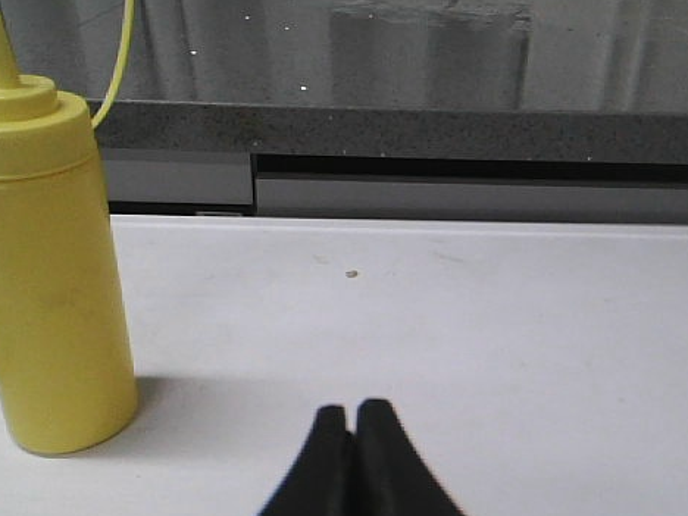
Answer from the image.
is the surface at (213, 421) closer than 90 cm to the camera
yes
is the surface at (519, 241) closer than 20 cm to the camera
no
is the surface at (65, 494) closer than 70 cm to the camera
yes
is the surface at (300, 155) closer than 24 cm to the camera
no
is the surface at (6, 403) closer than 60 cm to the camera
yes
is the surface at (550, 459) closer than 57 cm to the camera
yes
